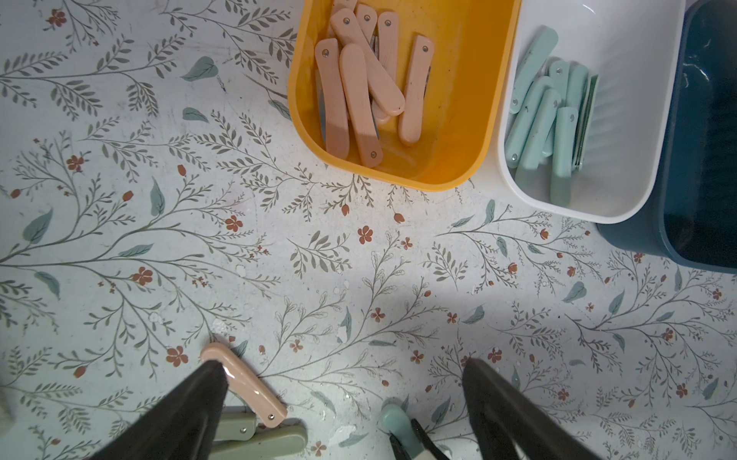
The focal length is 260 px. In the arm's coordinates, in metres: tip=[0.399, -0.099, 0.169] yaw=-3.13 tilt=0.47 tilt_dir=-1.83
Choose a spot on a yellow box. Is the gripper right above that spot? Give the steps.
Yellow box: pixel (469, 27)
Spot straight below the gripper: (328, 280)
Offset right in the image ≈ 0.143 m
Offset up in the image ≈ 0.236 m
Image right, in the arm's axes = (cos(yaw), sin(yaw)) = (cos(-3.13), sin(-3.13)) = (-1.000, -0.012)
Image up, in the arm's axes = (-sin(yaw), cos(yaw)) = (0.012, -1.000)
Move = offset right × image right + offset up × image up = 0.143 × (-1.000, -0.012) + 0.236 × (0.012, -1.000) = (-0.140, -0.238) m
New position = tip + move = (0.399, -0.099) + (-0.140, -0.238) = (0.259, -0.337) m
Length of the move = √((-0.140)² + (-0.238)²) = 0.276 m
Lined up (within 0.02 m)? 0.276 ≥ 0.02, so no
